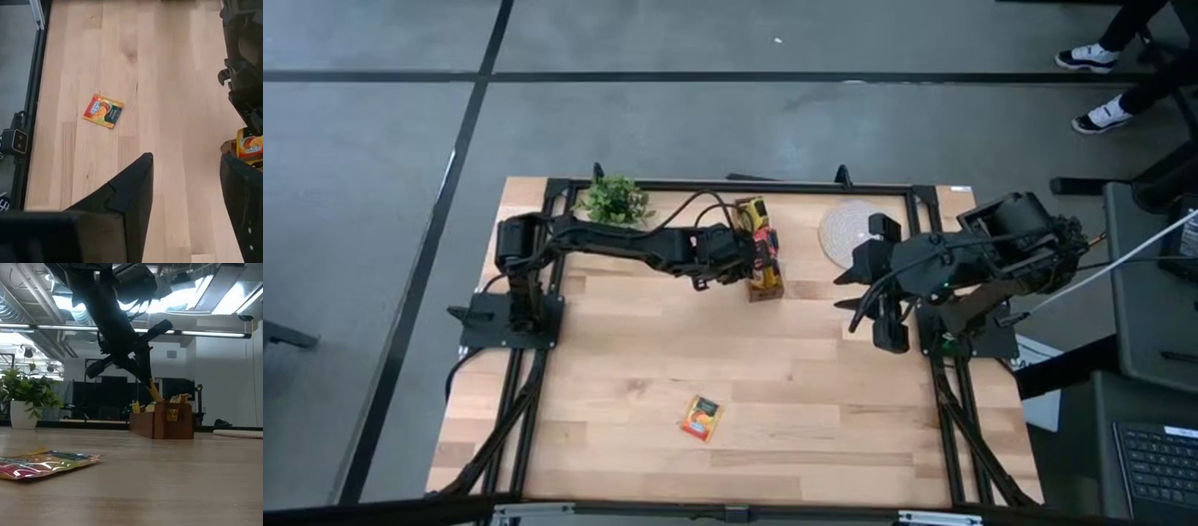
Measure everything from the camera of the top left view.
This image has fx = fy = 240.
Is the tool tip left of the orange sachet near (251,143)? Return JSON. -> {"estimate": true}
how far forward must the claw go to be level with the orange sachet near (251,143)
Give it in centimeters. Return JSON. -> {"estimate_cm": 32.8}
